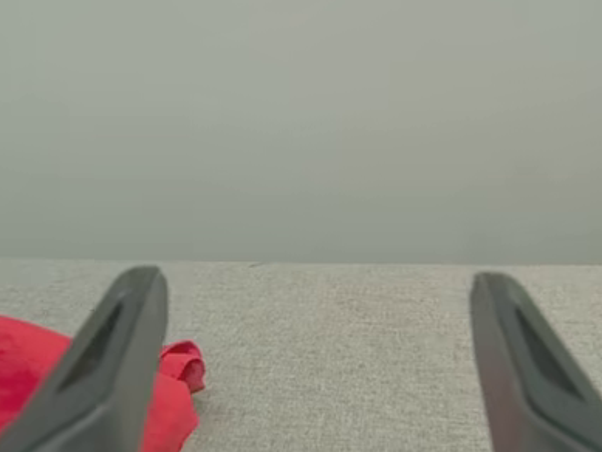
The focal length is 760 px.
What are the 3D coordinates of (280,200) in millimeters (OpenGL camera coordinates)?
(-18, 22, -683)

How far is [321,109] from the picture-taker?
63.4cm

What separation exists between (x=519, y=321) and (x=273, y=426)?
23.4 centimetres

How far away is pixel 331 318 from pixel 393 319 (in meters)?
0.032

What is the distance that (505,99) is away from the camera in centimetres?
59.7

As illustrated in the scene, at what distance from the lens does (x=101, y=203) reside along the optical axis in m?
0.727

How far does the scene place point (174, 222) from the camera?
719mm

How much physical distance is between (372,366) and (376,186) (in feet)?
1.054

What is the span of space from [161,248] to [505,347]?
0.662 meters

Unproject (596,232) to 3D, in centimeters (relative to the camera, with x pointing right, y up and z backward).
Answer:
(24.6, -0.7, -63.2)

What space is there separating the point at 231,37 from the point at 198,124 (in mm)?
85

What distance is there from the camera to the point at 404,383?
337 millimetres

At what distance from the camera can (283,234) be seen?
2.294 ft

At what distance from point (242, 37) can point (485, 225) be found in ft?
0.851

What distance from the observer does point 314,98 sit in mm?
629

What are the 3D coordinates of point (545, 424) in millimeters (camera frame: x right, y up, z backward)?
(26, -21, -81)

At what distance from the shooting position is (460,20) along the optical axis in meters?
0.576

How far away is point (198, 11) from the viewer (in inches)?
24.22
